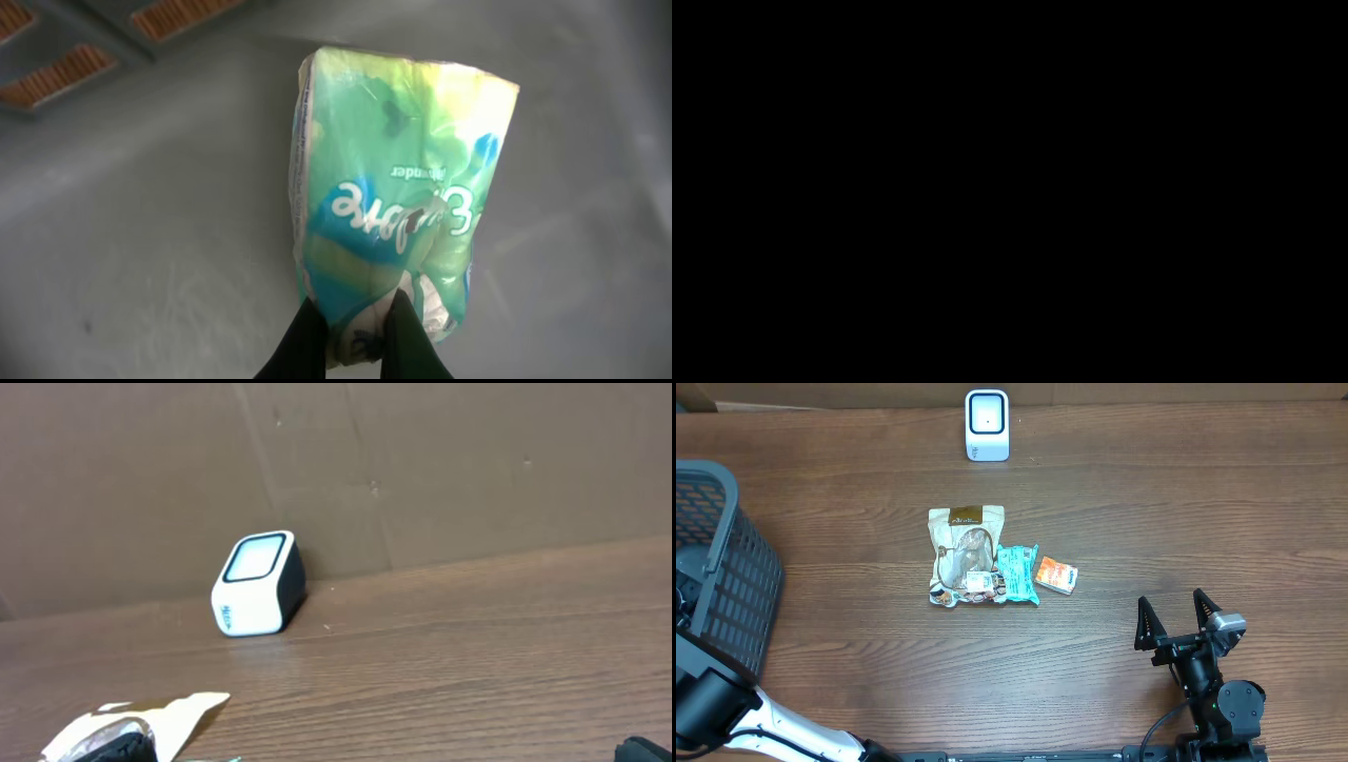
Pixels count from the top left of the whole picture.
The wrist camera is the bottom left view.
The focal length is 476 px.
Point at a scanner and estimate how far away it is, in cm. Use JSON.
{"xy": [259, 584], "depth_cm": 56.1}
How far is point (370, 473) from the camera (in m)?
0.616
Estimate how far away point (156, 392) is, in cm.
62.3
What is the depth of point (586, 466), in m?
0.559
